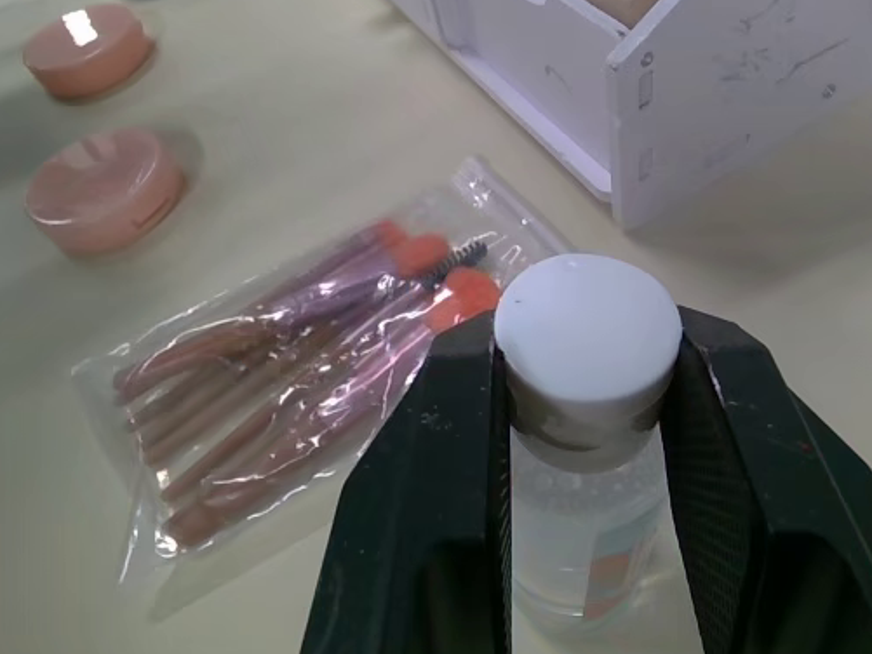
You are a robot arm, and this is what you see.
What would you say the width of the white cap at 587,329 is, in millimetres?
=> 21 millimetres
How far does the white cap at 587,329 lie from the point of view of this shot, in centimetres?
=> 8.2 centimetres
